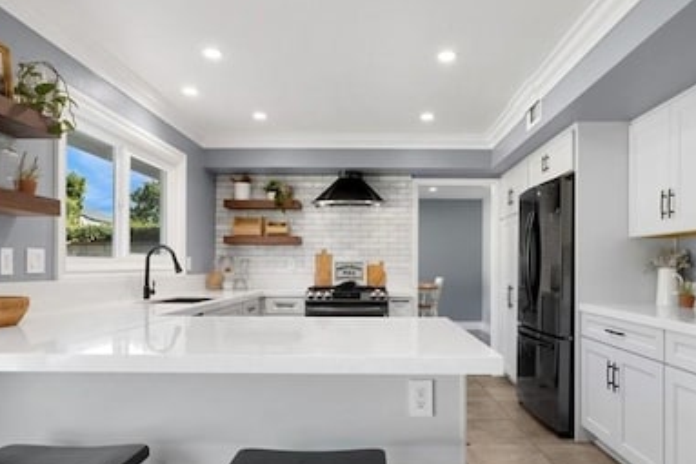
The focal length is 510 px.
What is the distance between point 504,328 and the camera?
511cm

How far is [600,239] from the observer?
342 cm

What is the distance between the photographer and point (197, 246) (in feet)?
15.8

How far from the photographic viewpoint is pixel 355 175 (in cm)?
511

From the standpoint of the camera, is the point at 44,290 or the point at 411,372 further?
the point at 44,290

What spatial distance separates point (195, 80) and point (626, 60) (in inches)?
102

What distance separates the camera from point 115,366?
1.26 meters

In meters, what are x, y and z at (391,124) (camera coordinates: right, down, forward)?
(0.39, -0.94, 4.59)

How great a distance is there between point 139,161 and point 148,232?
58cm

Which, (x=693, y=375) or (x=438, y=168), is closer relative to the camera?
(x=693, y=375)

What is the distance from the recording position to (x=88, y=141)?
3303 mm

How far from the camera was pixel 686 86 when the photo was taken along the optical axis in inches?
112

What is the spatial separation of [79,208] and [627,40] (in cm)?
313

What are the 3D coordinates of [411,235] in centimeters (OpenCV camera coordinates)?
(67, 5, 534)

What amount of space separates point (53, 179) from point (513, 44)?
8.55ft

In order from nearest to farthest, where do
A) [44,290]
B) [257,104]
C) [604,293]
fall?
[44,290]
[604,293]
[257,104]

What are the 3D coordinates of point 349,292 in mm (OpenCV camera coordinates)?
(18, 558, 4590)

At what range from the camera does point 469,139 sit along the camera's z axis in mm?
4964

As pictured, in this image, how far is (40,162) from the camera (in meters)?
2.58

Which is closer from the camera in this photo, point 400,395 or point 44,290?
point 400,395

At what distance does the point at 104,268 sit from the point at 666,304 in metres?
3.54

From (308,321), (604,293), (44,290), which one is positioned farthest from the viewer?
(604,293)

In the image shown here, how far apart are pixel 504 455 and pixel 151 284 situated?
2702 millimetres
